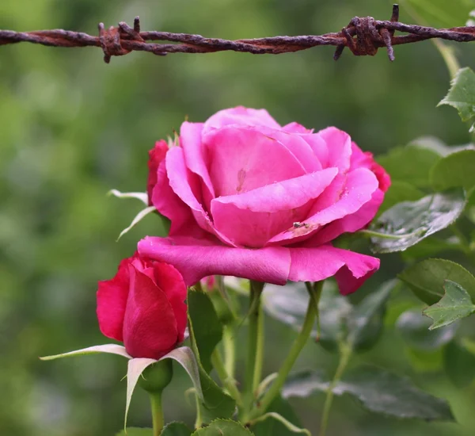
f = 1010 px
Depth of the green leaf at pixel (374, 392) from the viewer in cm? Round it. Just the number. 46
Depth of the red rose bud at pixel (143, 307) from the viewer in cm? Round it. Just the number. 35
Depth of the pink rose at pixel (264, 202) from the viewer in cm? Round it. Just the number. 35
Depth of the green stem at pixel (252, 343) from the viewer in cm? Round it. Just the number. 41
